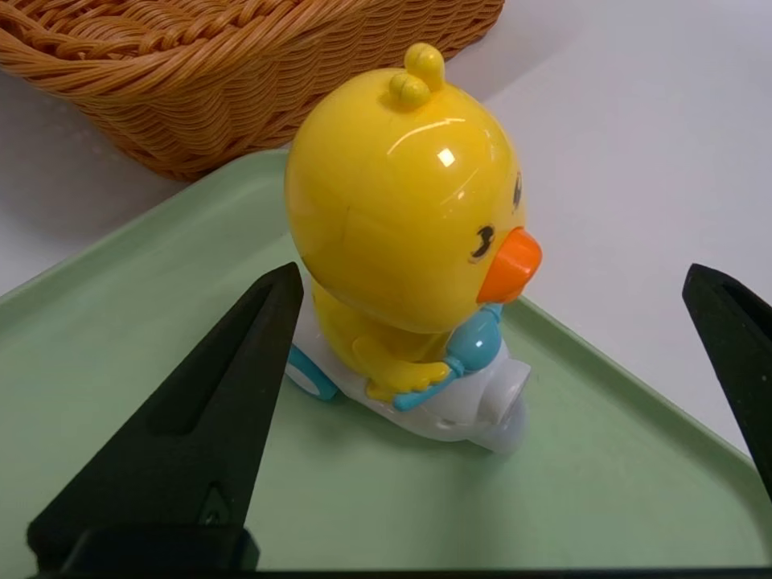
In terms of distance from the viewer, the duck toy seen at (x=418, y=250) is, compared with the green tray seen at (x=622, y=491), closer.
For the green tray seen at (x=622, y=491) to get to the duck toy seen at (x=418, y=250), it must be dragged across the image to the left.
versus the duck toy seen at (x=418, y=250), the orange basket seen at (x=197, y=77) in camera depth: farther
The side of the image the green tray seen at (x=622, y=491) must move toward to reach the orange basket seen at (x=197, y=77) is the left.
